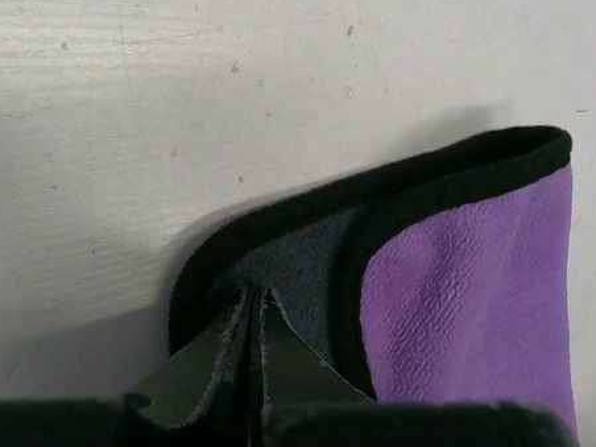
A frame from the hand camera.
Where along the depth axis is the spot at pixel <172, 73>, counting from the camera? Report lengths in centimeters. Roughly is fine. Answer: Around 13 cm.
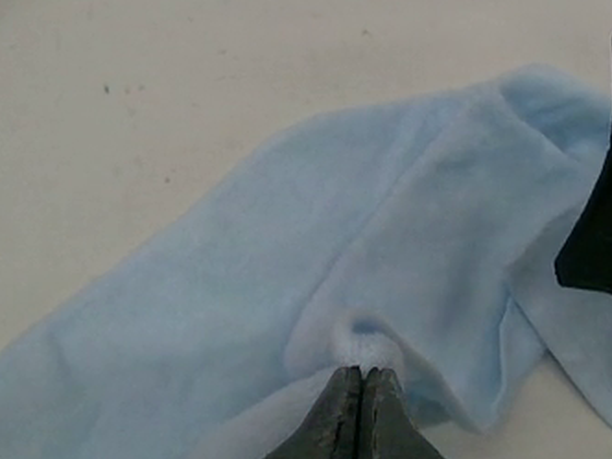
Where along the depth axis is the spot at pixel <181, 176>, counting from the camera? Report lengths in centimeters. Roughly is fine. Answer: Around 40 cm.
